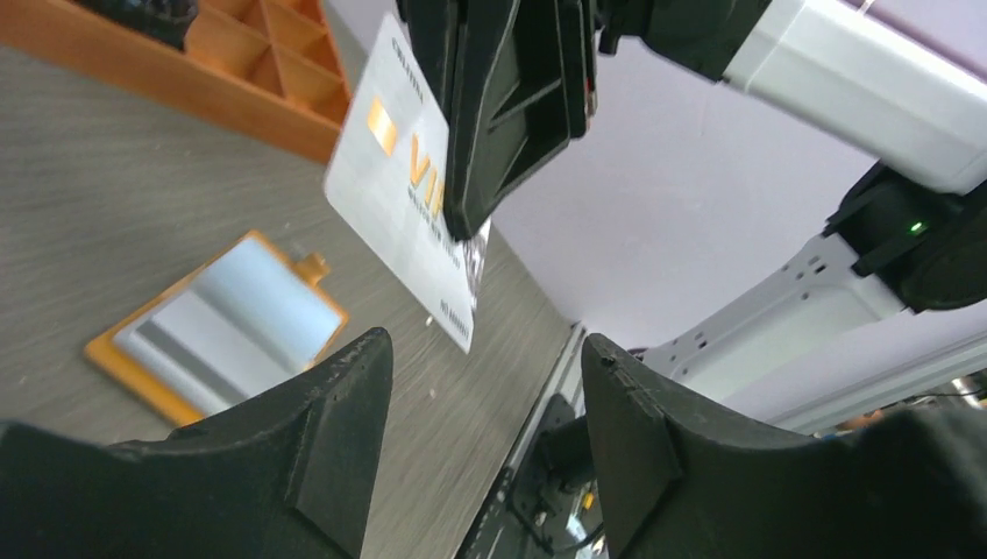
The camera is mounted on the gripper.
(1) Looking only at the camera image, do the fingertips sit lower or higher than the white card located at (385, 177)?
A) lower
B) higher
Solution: A)
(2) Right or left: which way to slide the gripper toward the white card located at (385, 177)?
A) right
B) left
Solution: B)
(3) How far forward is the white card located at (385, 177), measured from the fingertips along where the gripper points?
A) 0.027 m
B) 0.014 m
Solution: B)
